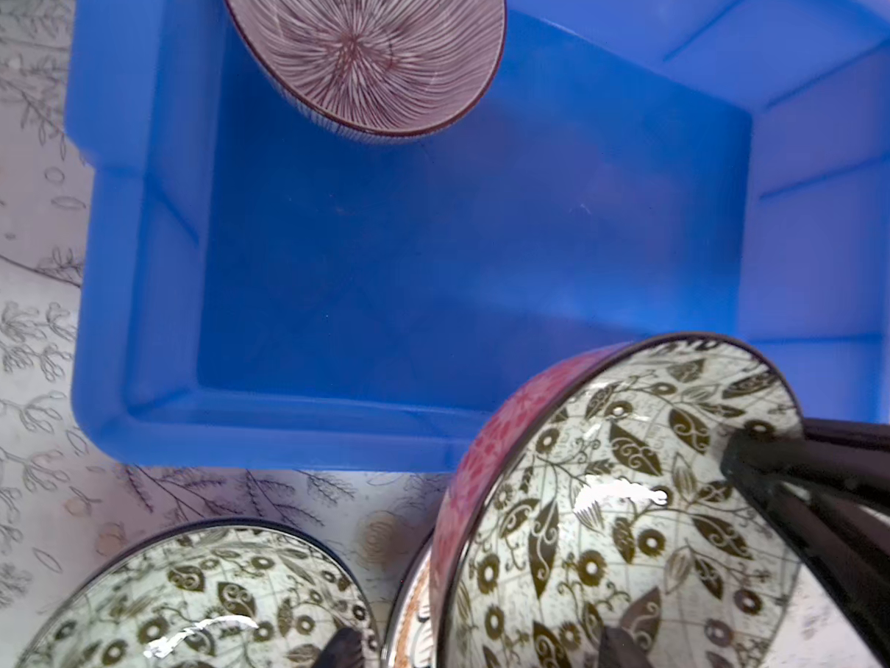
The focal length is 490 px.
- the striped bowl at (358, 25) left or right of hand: Left
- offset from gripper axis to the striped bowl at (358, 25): Left by 0.055 m, up by 0.121 m
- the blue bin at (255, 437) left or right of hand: Left
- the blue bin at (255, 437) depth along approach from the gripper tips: 0.065 m
